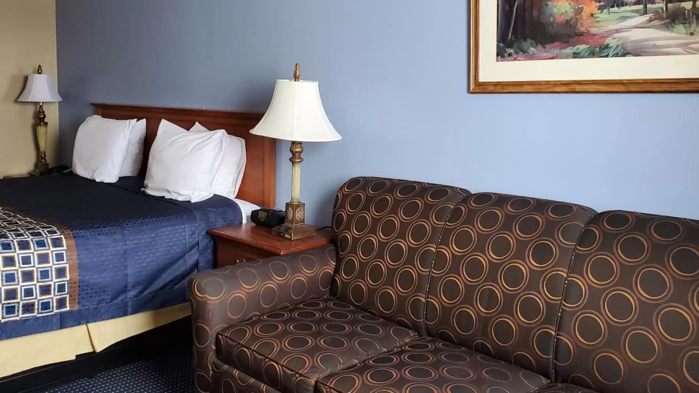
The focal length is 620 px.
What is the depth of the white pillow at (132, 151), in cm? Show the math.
Endpoints: (143, 118), (128, 176)
Physical size ≈ 38.2 cm
Size in the image = √((143 − 128)² + (176 − 118)²) = 60 px
Depth = focal length × physical size ÷ size in the image = 620 × 38.2 ÷ 60 = 394.7 cm
